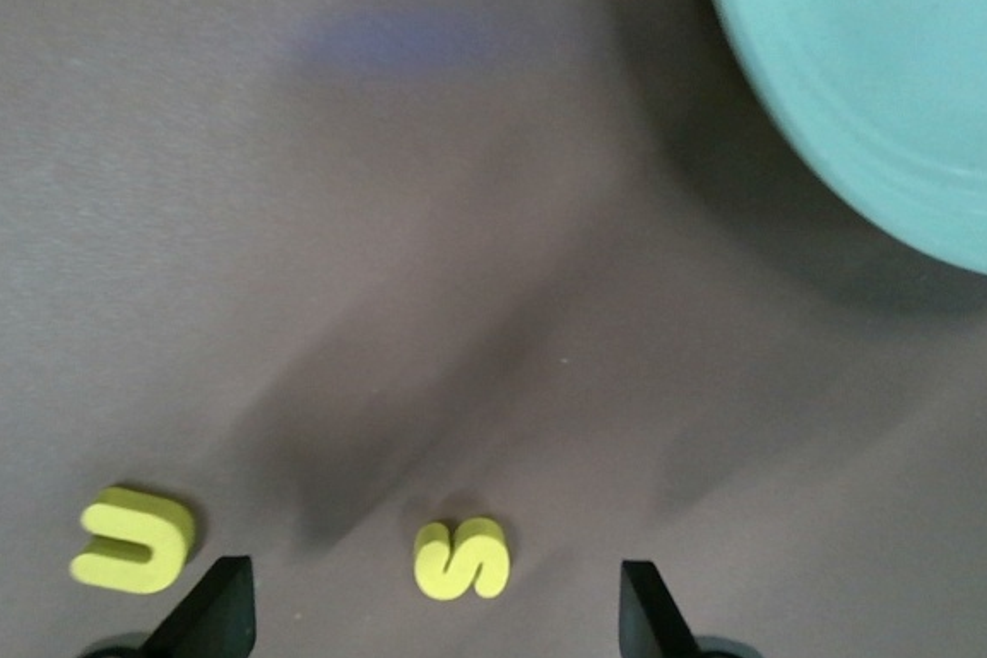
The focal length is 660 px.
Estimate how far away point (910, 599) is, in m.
0.202
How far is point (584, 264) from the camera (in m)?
0.155
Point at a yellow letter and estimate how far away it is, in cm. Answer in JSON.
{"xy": [445, 569], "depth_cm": 17.1}
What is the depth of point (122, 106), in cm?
13.2
